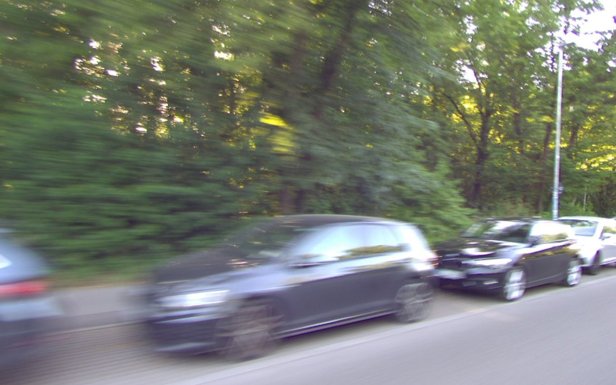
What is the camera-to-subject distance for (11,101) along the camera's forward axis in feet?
35.6

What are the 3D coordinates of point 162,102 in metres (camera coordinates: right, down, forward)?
(-3.08, -1.83, 9.81)

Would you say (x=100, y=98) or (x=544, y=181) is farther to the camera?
(x=544, y=181)

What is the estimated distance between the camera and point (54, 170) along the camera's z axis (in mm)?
8114

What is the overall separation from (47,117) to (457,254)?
8.02m

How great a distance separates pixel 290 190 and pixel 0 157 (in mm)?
6868

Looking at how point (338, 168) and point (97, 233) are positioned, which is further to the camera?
point (338, 168)

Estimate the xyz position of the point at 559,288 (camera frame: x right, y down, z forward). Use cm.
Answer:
(514, 189, 891)

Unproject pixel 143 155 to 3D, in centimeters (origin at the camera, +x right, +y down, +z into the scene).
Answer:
(-326, -69, 917)

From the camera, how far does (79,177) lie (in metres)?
8.35

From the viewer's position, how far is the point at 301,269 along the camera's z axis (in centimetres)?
500

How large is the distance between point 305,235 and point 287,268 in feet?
1.74

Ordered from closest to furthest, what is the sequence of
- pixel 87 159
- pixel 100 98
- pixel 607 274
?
pixel 87 159
pixel 100 98
pixel 607 274

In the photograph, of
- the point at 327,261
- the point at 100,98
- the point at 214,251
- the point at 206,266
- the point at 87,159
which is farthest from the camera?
the point at 100,98

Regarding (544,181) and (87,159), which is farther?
(544,181)

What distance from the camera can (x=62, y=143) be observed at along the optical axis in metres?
8.60

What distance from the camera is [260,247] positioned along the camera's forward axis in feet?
17.6

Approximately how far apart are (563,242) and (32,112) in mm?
10384

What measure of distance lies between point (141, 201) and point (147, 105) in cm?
226

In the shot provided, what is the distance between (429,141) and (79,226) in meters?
22.3

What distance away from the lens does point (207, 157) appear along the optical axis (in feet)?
31.6

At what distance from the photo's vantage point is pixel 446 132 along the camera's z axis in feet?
77.3

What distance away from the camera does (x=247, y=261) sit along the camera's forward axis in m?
4.98
